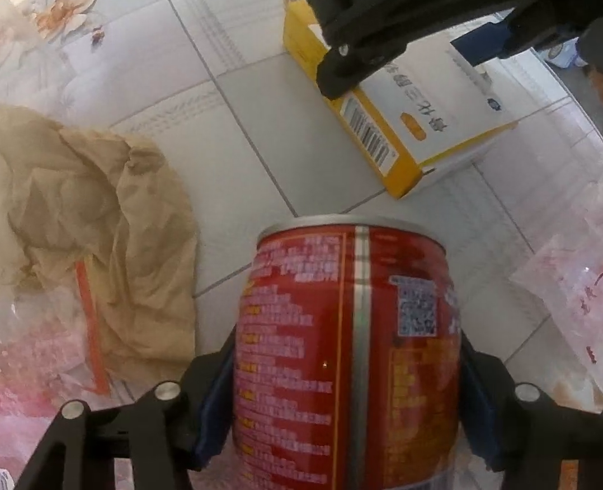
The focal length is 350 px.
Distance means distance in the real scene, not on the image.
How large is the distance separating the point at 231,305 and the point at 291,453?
73mm

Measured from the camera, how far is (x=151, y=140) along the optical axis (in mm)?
150

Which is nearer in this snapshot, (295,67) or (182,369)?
(182,369)

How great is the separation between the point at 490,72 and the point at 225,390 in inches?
9.47

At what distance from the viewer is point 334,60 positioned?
11.9 cm

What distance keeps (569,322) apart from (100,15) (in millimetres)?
358

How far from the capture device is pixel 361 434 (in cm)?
6.6

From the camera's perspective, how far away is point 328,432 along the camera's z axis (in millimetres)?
66

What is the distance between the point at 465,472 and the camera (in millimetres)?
115

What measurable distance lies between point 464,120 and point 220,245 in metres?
0.12

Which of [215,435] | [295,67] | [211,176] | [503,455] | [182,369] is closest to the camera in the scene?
[503,455]

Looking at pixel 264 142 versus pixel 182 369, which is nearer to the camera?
pixel 182 369

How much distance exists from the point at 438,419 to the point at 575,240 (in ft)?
0.52

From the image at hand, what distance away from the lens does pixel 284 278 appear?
0.269 feet

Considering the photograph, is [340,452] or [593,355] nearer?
[340,452]

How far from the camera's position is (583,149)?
0.593 feet

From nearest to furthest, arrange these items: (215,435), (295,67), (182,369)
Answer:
(215,435), (182,369), (295,67)

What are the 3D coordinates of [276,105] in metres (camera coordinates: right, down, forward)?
(-0.014, -0.069, 0.162)

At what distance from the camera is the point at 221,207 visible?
14.4cm

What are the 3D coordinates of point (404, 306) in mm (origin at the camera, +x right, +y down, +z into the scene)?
(23, 14, 75)

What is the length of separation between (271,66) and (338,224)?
0.423 ft

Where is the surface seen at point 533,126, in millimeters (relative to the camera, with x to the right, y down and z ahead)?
(151, -79, 179)

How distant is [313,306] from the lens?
75 millimetres
